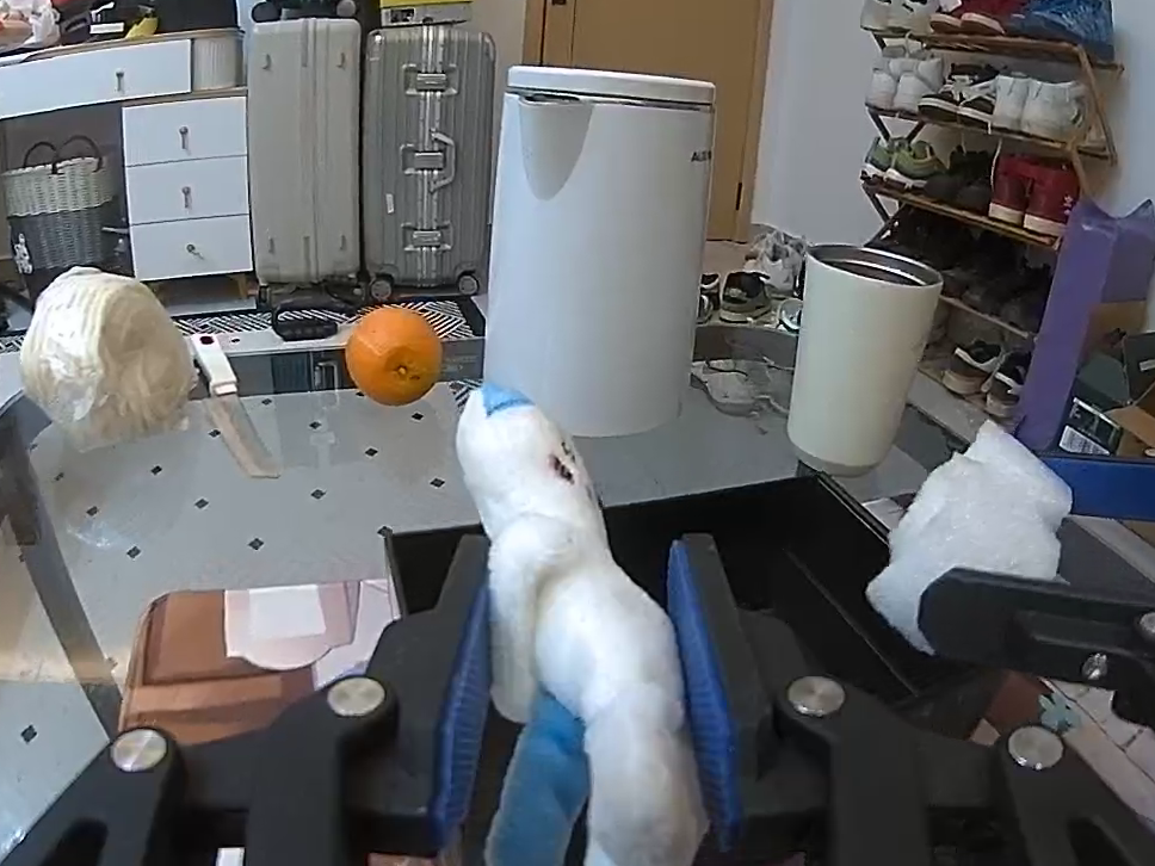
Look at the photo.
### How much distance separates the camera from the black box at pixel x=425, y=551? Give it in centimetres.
23

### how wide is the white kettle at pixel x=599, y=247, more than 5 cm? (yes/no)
yes

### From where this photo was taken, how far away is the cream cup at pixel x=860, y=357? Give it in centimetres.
40

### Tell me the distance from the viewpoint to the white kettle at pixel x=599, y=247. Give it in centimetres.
43

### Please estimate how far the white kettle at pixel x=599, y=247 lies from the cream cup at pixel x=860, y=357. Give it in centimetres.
16

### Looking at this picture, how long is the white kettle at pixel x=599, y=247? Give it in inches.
9

